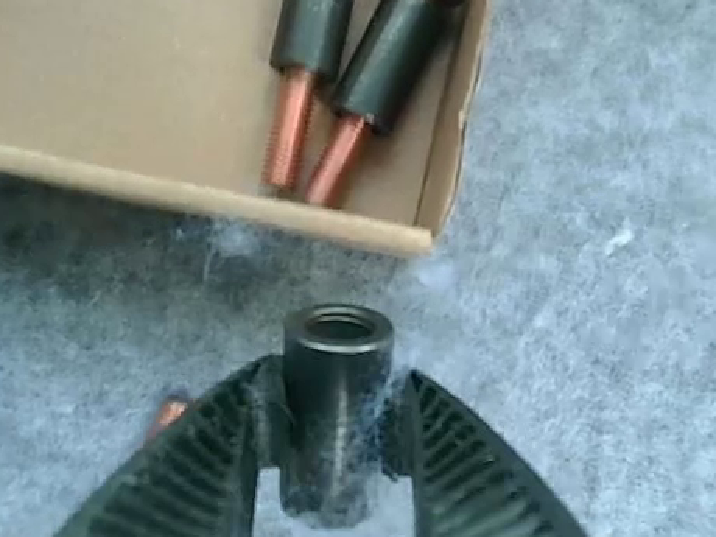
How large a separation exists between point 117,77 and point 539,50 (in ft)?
0.369

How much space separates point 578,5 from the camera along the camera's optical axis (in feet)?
0.613

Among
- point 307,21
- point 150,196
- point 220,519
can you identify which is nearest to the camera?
point 220,519

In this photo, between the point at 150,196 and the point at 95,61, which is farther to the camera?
the point at 95,61

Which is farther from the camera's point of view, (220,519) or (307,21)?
(307,21)

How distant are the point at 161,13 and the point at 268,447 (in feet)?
0.412

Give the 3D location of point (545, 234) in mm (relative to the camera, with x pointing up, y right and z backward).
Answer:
(9, 50, -188)

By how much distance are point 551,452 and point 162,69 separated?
0.475 ft

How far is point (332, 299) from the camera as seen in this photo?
0.188 m

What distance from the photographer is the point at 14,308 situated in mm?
188

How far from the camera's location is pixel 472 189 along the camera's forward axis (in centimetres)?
18.8

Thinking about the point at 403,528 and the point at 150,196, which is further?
the point at 403,528

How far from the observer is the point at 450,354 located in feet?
0.616

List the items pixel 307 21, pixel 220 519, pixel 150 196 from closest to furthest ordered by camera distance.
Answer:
pixel 220 519 < pixel 150 196 < pixel 307 21

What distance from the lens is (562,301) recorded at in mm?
188

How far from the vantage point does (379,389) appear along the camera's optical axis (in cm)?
11.3

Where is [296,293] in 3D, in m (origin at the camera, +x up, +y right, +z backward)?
(-0.007, -0.016, -0.188)

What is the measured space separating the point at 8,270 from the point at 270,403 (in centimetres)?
11.1

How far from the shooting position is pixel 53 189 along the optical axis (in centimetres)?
18.9

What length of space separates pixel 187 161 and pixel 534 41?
98mm

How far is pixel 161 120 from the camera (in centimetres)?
18.5

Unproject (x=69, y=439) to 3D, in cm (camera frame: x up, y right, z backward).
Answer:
(-4.5, -7.6, -18.8)

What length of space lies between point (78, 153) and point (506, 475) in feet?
0.464
